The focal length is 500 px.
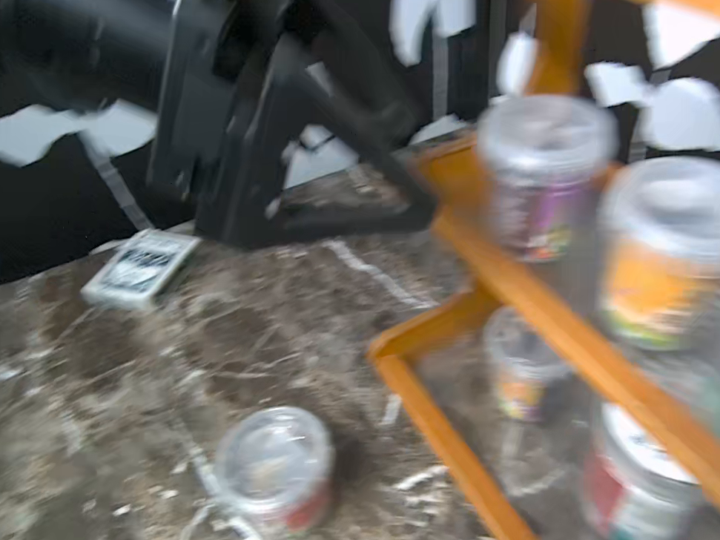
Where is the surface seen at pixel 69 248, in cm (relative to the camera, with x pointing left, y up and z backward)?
(32.4, 1.5, -67.5)

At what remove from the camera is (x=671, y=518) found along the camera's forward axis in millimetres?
237

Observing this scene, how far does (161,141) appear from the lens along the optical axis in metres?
0.18

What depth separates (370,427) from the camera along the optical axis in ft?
1.32

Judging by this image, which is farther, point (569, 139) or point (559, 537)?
point (559, 537)

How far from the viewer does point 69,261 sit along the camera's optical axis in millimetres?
681

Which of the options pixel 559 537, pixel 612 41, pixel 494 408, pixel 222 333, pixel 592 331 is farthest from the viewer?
pixel 612 41

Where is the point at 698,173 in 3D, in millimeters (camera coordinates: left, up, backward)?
(-157, 43, -210)

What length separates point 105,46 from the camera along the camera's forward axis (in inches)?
7.42

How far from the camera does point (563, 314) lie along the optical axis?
9.60 inches

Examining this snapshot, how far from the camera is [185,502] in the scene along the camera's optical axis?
0.38m

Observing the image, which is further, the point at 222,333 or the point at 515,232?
the point at 222,333

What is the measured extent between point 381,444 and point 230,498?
0.12 metres

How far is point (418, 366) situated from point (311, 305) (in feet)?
0.44

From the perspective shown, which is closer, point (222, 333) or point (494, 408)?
point (494, 408)

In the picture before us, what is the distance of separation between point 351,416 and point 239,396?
100 millimetres

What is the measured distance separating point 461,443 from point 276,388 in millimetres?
174

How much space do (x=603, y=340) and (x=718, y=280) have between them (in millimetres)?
59

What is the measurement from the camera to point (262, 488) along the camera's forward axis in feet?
1.02

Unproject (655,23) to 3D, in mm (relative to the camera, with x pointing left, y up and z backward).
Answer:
(-311, 241, -503)

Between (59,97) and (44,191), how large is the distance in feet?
1.63

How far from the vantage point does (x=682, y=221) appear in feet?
0.64

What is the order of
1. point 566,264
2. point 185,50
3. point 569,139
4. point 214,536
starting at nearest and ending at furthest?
point 185,50 → point 569,139 → point 566,264 → point 214,536
